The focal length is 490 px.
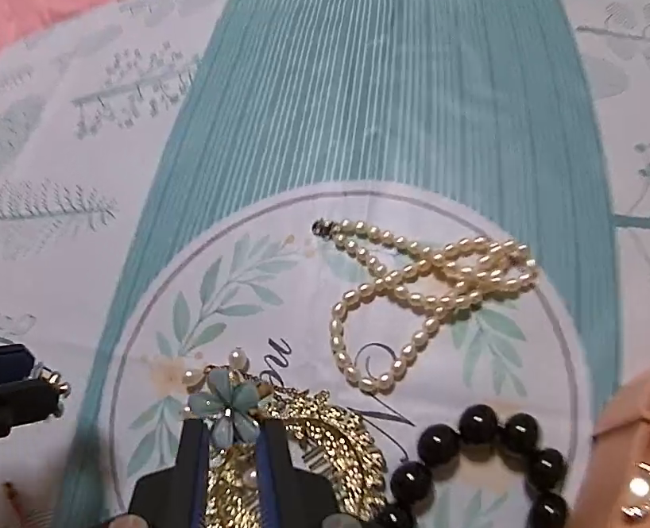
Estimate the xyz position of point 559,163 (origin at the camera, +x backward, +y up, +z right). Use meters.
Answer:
(-0.201, 0.046, 0.108)

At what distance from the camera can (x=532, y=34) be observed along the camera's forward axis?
0.236 meters

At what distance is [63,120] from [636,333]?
36.5 cm

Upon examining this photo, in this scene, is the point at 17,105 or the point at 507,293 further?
the point at 17,105

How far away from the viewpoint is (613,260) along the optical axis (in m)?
0.177

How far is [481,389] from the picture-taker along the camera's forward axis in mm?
169

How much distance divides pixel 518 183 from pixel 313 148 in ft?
0.323

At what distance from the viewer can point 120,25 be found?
34.5 centimetres

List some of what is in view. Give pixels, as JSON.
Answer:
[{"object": "matching blue flower ornament", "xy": [231, 403]}, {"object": "pearl necklace", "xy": [428, 284]}, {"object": "black bead bracelet", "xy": [496, 475]}]

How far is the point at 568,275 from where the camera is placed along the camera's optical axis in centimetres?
17.9

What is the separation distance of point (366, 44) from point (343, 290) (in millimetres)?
151

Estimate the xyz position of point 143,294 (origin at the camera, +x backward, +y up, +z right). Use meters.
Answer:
(-0.221, -0.014, -0.087)

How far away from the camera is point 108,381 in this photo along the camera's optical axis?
0.671 feet

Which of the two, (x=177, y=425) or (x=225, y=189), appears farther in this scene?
(x=225, y=189)

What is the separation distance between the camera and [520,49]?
0.766 feet

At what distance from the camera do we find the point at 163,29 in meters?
0.321

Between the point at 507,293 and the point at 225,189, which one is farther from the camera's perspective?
the point at 225,189

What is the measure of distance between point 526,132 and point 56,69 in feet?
1.186
